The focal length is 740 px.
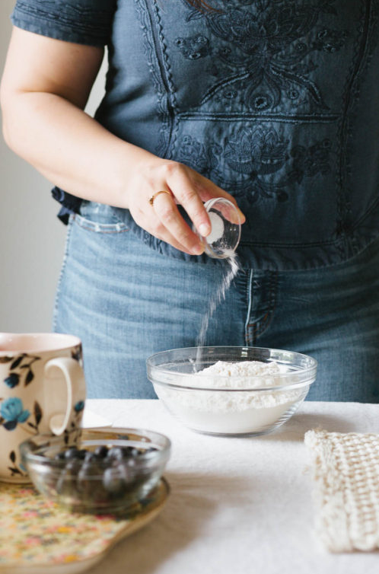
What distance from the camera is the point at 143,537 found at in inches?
20.7

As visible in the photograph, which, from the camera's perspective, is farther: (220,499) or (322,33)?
(322,33)

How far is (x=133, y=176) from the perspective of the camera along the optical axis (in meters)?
0.88

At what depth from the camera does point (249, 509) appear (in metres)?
0.59

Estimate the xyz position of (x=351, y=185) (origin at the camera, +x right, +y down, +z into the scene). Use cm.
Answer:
(24, -15, 112)

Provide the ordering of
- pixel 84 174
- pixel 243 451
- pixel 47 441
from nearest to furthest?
pixel 47 441, pixel 243 451, pixel 84 174

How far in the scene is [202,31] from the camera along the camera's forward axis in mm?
1040

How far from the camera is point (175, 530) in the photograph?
0.54 meters

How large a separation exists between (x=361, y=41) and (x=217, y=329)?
1.53ft

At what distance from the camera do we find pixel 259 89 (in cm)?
105

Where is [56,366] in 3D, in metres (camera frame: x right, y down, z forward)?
(-0.11, 0.07, 0.61)

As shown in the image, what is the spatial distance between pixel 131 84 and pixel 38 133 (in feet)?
0.53

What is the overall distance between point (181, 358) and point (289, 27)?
0.49m

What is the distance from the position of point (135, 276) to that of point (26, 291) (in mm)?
932

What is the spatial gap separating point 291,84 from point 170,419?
514mm

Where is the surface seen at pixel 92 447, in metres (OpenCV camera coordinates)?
(-0.08, 0.13, 0.60)

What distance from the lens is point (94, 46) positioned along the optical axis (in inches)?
43.8

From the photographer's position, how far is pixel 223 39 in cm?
104

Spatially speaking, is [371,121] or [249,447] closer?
[249,447]

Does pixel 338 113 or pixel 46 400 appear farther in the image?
pixel 338 113

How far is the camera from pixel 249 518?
0.57 meters

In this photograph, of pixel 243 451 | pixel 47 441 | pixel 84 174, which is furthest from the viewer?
pixel 84 174

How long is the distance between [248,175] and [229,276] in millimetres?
149
